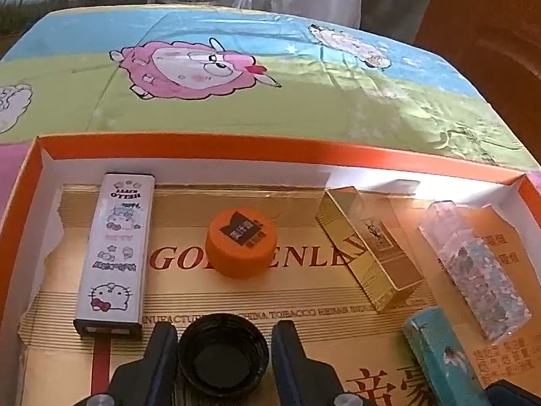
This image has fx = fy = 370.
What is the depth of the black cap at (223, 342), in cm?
12.6
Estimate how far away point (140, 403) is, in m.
0.079
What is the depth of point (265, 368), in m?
0.119
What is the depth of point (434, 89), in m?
0.337
